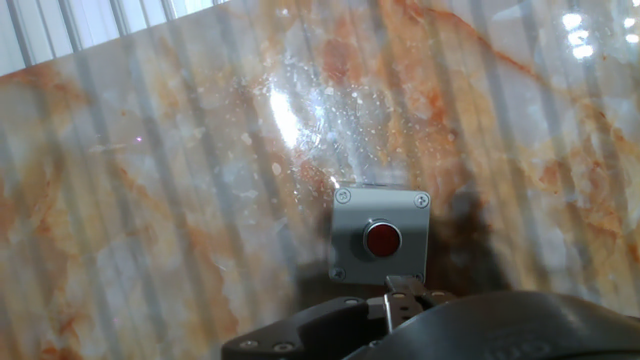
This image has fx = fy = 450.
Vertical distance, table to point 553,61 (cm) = 0.0
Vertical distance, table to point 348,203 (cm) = 8.4
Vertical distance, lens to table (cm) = 42.6
